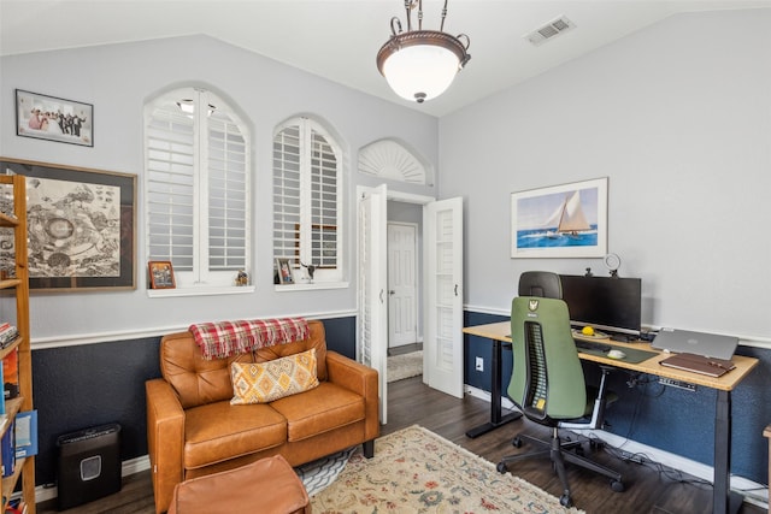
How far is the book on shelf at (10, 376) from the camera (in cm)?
178.7
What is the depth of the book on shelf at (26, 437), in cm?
176.2
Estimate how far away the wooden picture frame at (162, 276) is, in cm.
265.8
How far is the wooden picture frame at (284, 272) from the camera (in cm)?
322.5
